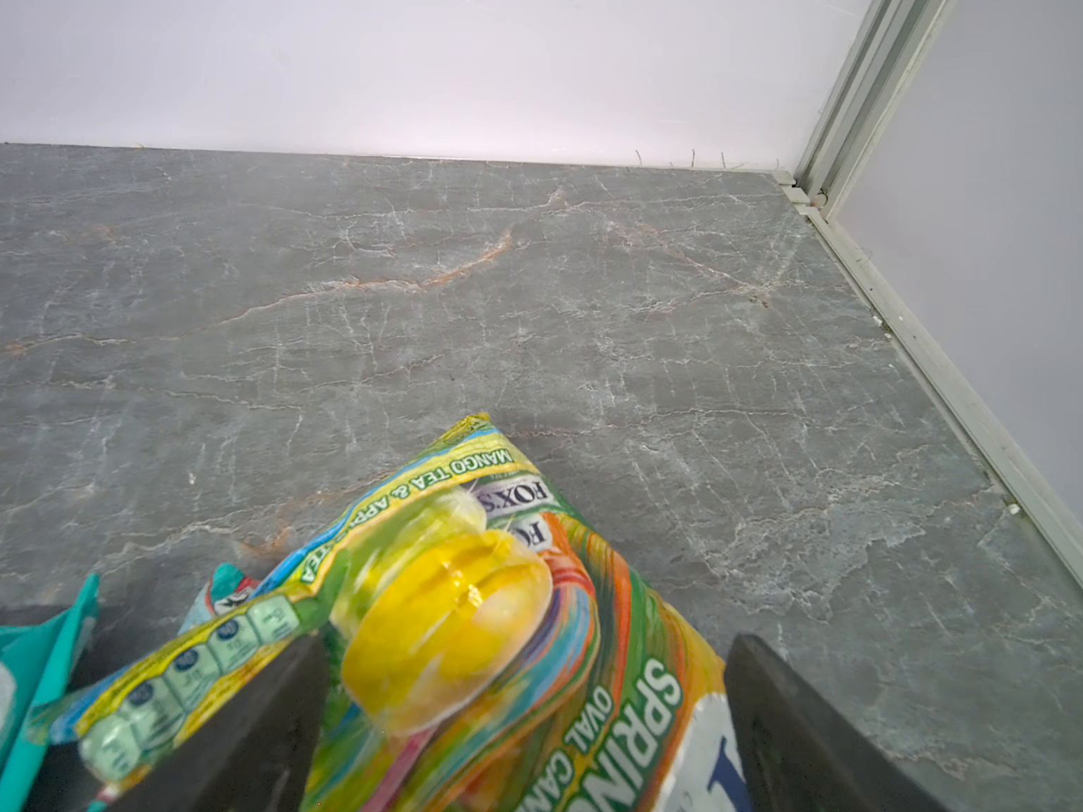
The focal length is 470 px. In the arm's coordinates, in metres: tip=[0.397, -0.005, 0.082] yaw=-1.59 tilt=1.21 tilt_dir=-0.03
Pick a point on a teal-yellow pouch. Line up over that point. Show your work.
Teal-yellow pouch: pixel (485, 591)
Where the gripper would land: (522, 680)
Offset right in the image: about -0.009 m
Offset up in the image: about 0.015 m
Image right, in the arm's axes = (cos(yaw), sin(yaw)) = (cos(-1.59), sin(-1.59)) = (-0.019, -1.000)
Image up, in the arm's axes = (-sin(yaw), cos(yaw)) = (1.000, -0.019)
Move = offset right * image right + offset up * image up = -0.009 * (-0.019, -1.000) + 0.015 * (1.000, -0.019) = (0.015, 0.009) m
Goal = tip + move = (0.397, -0.005) + (0.015, 0.009) = (0.412, 0.004) m
Length of the move = sqrt(0.015^2 + 0.009^2) = 0.017 m
Lined up before moving (within 0.02 m)? 0.017 < 0.02, so yes
